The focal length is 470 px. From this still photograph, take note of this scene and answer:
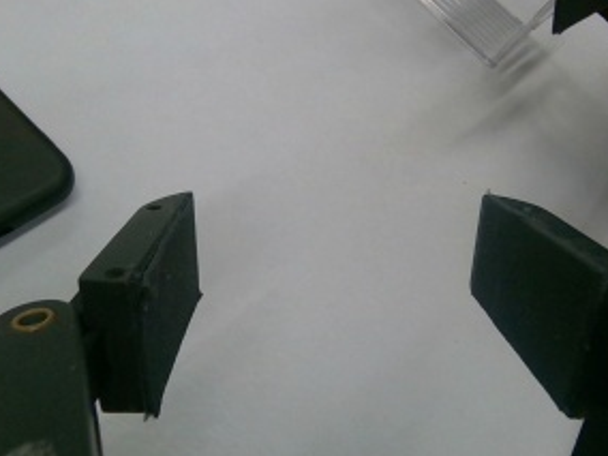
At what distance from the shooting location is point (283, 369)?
0.17 m

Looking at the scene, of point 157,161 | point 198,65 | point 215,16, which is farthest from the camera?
point 215,16

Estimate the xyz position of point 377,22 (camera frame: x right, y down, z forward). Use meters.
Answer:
(0.049, -0.138, 0.310)

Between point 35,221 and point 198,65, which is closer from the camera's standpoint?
point 35,221

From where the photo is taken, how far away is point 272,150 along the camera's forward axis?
22.1 centimetres

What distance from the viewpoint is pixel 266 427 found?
16.2 centimetres

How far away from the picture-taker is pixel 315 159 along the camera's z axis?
22.9 centimetres

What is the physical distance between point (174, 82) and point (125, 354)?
0.17 metres

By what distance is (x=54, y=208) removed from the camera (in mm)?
166

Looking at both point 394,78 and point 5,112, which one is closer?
point 5,112

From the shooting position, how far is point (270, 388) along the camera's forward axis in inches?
6.63

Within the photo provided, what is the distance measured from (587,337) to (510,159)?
0.806ft

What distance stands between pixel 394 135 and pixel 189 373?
171 mm

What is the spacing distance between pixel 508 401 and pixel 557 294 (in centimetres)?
15.0

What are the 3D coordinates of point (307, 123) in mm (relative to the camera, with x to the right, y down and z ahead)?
(1, -54, 238)

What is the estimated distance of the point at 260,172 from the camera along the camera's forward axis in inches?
8.34

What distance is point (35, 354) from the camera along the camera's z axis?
0.197 ft
